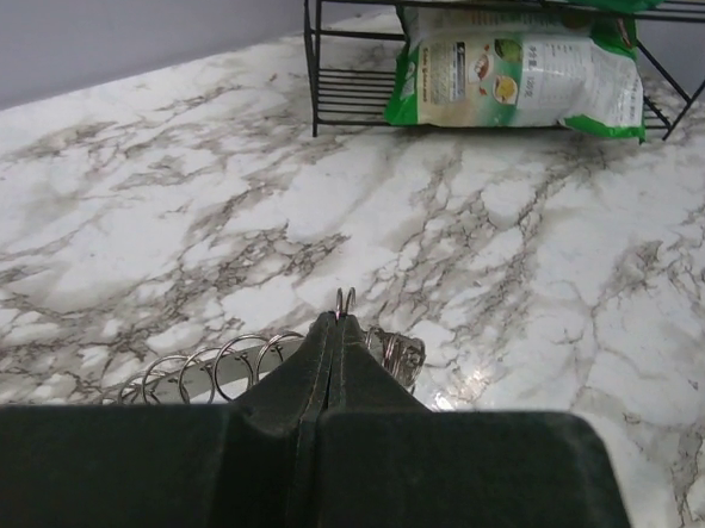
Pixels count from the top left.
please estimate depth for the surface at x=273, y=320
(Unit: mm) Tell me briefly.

The surface at x=273, y=320 is at a depth of 360 mm.

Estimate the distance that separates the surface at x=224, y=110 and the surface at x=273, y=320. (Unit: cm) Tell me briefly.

Taking depth into account, the surface at x=224, y=110 and the surface at x=273, y=320 are 27.2 cm apart.

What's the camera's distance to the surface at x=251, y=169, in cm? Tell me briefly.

The surface at x=251, y=169 sits 45.8 cm from the camera.

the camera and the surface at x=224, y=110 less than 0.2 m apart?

no

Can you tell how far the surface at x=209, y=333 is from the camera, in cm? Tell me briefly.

Relative to the camera, the surface at x=209, y=333 sits at a depth of 34.8 cm.

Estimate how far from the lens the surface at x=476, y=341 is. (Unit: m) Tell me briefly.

The range from the camera to the surface at x=476, y=341 is 0.365 m.

